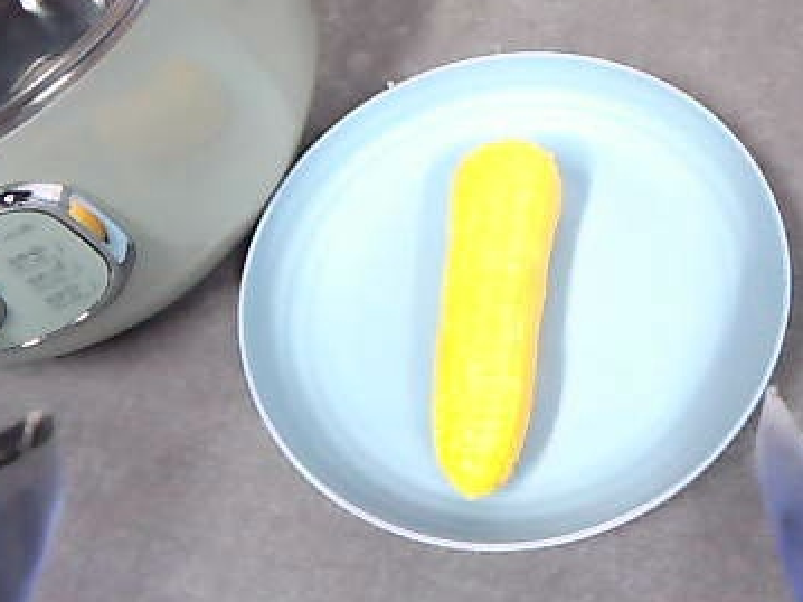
### Sideways direction to move the gripper away from the plate @ (665, 307)?
left

### Could you work out how the plate @ (665, 307) must move to reach the corn @ (506, 182), in terms of the camera's left/right, up/down and forward/back? I need it in centimeters.
left 5.8; up 4.6; forward 0.0

